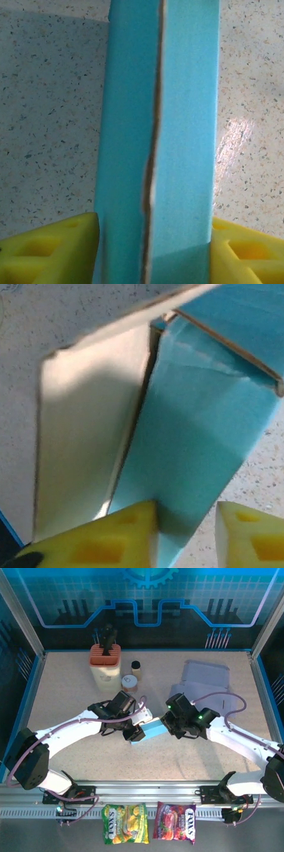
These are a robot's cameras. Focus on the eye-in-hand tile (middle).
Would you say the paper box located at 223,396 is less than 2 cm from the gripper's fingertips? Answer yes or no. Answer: no
